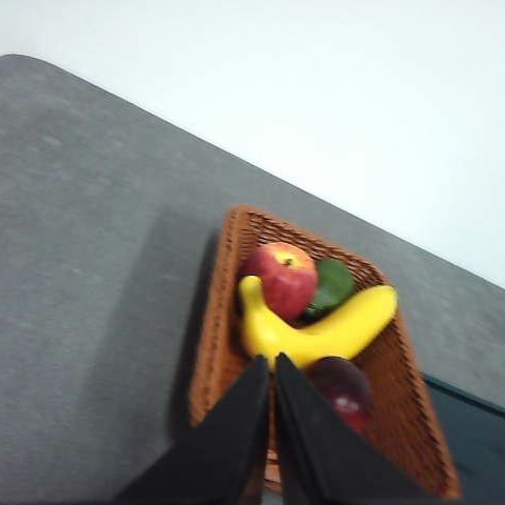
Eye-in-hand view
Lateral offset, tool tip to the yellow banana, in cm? 3.8 centimetres to the right.
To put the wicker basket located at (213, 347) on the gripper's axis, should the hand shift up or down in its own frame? Down.
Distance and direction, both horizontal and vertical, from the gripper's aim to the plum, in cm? 4.9 centimetres to the right, 13.6 centimetres down.
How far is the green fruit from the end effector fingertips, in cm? 34.2 centimetres.
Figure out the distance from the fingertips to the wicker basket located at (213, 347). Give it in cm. 19.3 centimetres.
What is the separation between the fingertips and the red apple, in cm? 27.5 centimetres.
